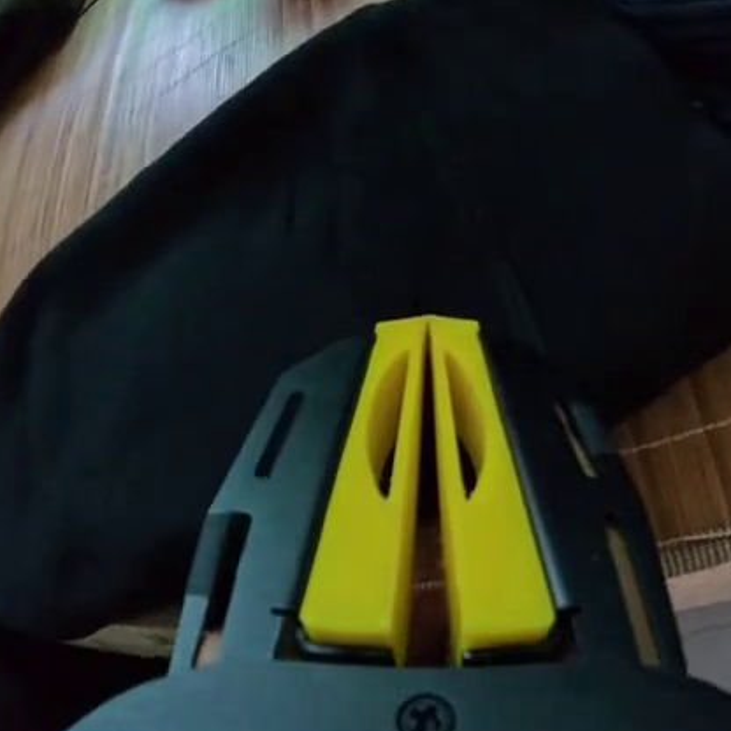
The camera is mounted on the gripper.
- Along the viewing direction, how far away is the spot at pixel (297, 129)?
(A) 27.1 centimetres (B) 14.9 centimetres
- (A) 27.1 centimetres
- In terms of distance from the camera, does the spot at pixel (705, 313) exceed the spot at pixel (118, 603)?
(A) No (B) Yes
- (A) No
- What distance separates the spot at pixel (118, 603) from the spot at pixel (69, 587)?
(A) 2.5 centimetres (B) 4.4 centimetres (C) 8.0 centimetres
- (B) 4.4 centimetres
- How far off is the spot at pixel (628, 297) from whoever took this picture?
(A) 15.6 centimetres (B) 25.1 centimetres (C) 9.7 centimetres (D) 40.3 centimetres
- (A) 15.6 centimetres
